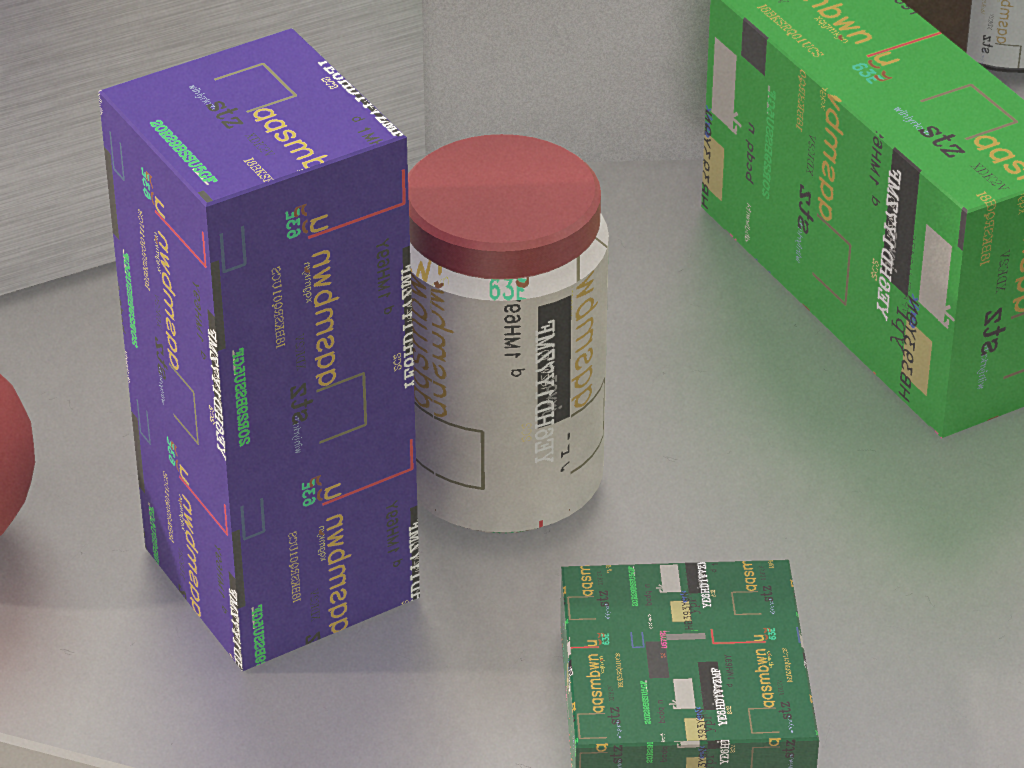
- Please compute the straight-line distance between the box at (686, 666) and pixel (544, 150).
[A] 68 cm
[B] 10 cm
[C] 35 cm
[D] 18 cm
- D
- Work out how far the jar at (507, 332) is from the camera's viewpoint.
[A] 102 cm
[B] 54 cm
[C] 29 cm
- A
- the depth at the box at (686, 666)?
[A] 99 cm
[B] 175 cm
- A
